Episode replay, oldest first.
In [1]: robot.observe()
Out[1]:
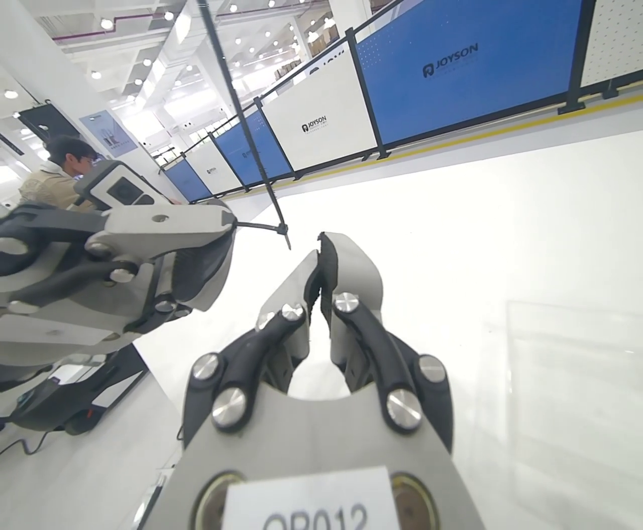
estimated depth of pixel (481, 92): 1.76 m
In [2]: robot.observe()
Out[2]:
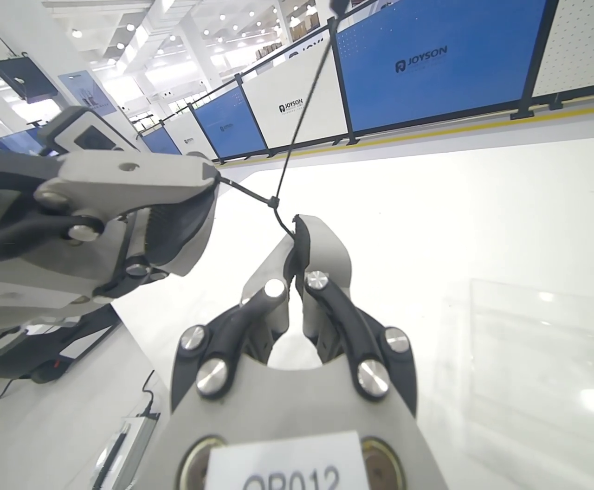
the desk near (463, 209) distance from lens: 0.30 m
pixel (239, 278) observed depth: 0.35 m
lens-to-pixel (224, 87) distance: 2.67 m
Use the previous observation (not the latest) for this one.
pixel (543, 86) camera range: 1.58 m
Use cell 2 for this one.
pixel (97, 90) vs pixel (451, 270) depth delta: 3.30 m
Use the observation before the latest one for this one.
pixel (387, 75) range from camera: 1.95 m
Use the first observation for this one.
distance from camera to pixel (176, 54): 5.29 m
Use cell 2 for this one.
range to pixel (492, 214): 0.28 m
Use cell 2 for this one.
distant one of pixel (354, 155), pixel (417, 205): Pixel (354, 155)
